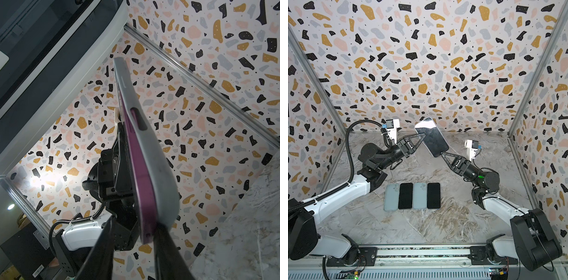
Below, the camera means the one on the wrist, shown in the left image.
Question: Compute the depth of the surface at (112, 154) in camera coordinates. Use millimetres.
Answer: 232 millimetres

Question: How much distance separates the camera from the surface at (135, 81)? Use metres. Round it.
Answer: 0.87 metres

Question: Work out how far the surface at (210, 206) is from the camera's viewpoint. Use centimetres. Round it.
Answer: 75 centimetres

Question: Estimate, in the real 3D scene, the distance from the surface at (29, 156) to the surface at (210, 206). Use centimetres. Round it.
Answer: 98 centimetres

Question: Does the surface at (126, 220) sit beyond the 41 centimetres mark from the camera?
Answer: no

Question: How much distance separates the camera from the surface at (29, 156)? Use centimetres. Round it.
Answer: 86 centimetres

